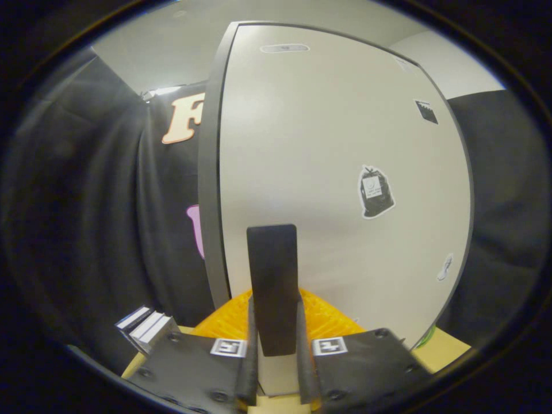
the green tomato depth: No green tomato in this image
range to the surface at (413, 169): 0.15 metres
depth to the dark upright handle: 0.11 metres
